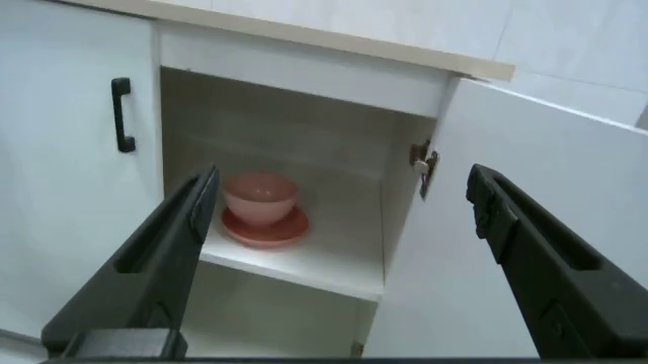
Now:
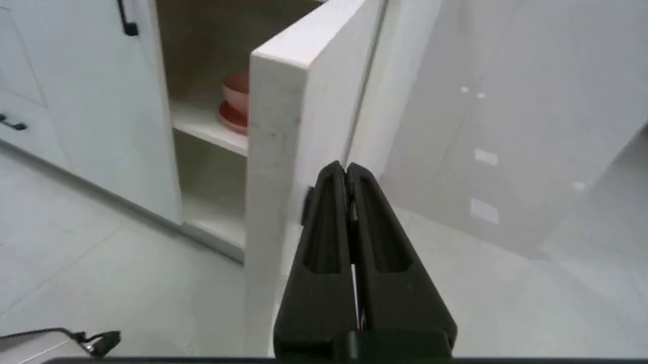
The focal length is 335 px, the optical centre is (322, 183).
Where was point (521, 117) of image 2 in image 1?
hidden
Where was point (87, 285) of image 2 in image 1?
out of view
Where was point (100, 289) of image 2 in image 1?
out of view
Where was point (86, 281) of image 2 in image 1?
out of view
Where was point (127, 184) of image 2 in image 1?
hidden
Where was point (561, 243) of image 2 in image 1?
hidden
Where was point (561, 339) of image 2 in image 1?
out of view
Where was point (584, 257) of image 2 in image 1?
hidden
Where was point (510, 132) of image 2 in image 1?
hidden
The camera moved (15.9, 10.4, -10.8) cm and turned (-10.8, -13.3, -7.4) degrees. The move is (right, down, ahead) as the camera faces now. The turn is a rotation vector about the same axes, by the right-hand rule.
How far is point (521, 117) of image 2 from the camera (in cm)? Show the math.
Same point in image 1: hidden, so can't triangulate
Depth by eye ≈ 95.6 cm
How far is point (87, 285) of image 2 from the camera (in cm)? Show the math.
Same point in image 1: out of view, so can't triangulate
Depth by eye ≈ 81.3 cm
